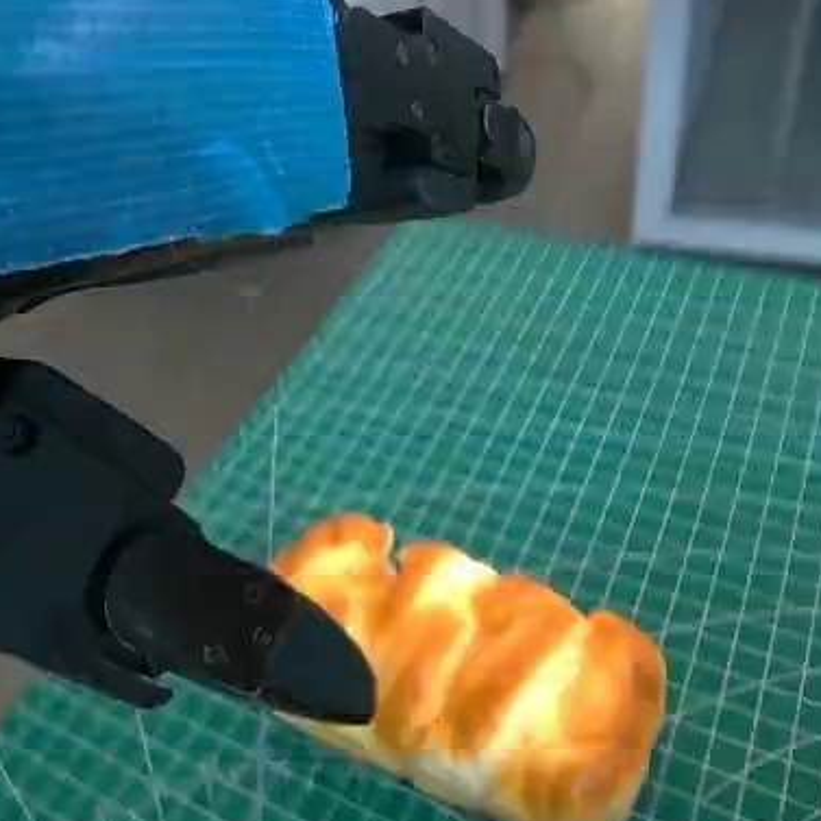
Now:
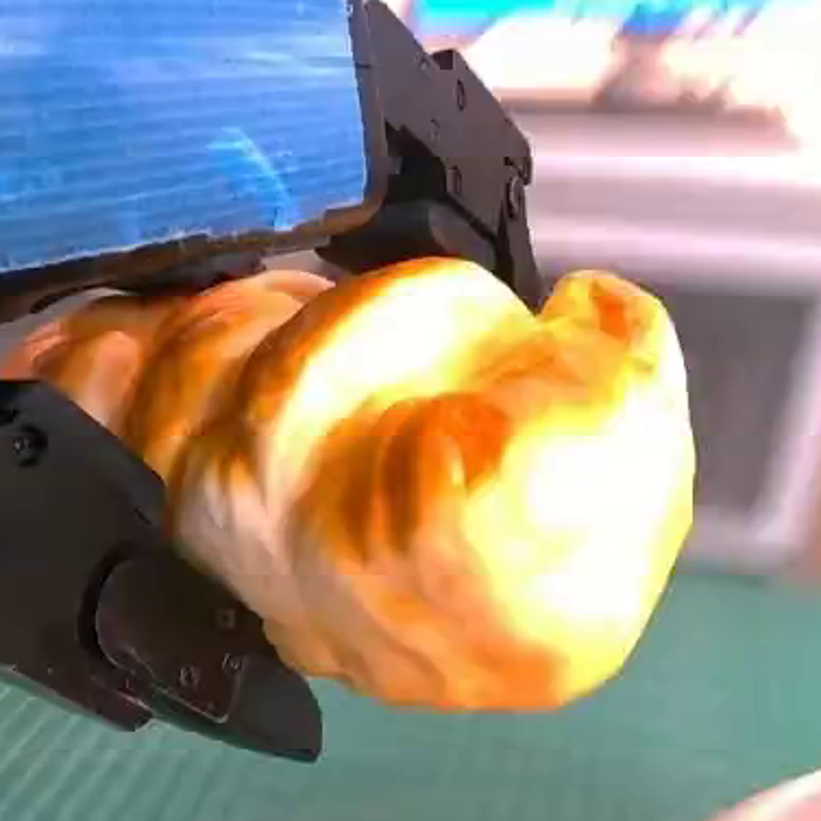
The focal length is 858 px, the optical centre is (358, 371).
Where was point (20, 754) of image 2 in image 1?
[354, 496]
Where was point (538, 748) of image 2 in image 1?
out of view
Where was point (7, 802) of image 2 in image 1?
hidden
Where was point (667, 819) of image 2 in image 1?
out of view
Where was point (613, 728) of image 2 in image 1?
out of view
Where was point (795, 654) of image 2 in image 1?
out of view
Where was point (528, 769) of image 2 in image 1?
out of view
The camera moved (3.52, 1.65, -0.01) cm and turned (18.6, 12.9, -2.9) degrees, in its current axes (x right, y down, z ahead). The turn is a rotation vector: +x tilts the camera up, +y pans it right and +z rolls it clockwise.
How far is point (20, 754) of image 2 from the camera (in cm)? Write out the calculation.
In image 1: (354, 496)
Lens distortion: small
Without the rotation = (354, 496) rotated by (-18.6, -12.9, 2.9) degrees = (129, 810)
Shift in x = 129 - 20 = 109 px
Pixels from centre = 129 - 358 = -229 px
Depth = (focal length · move right - pixels from centre · move ahead) / shift = (858 · 3.52 - (-229) · (-0.01)) / 109 = (3020.16 - 2.29) / 109 = 3017.87 / 109 = 27.7 cm
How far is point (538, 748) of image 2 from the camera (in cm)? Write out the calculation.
In image 1: out of view, so can't triangulate
Depth by eye ≈ 27.6 cm
